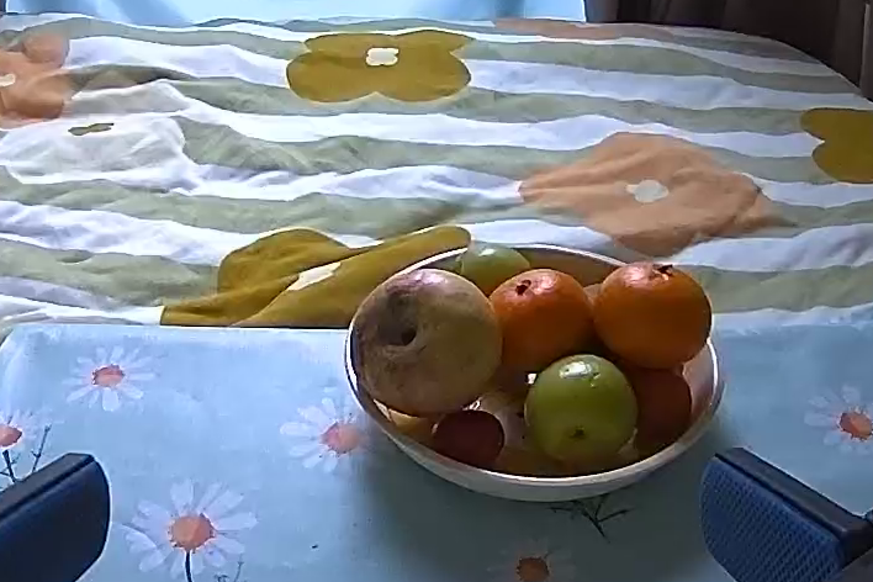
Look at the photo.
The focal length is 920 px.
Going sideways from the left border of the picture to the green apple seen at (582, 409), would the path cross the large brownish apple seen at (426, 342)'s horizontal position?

Yes

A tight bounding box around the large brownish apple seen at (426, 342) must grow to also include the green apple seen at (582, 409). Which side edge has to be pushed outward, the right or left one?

Right

